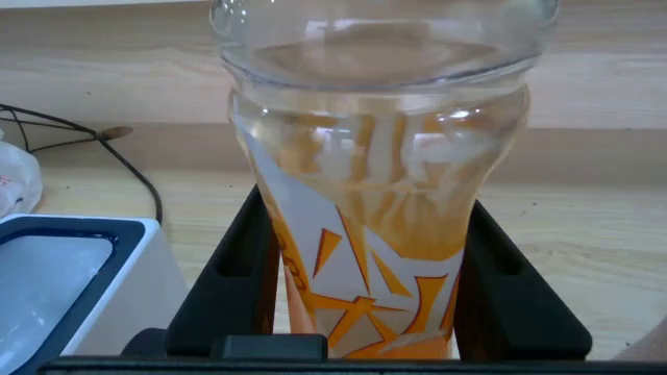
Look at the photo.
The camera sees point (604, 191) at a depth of thirty centimetres.
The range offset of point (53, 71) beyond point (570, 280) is twenty-five centimetres.
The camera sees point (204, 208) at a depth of thirty-one centimetres.
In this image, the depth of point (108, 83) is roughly forty-eight centimetres.
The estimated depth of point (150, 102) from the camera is forty-nine centimetres.
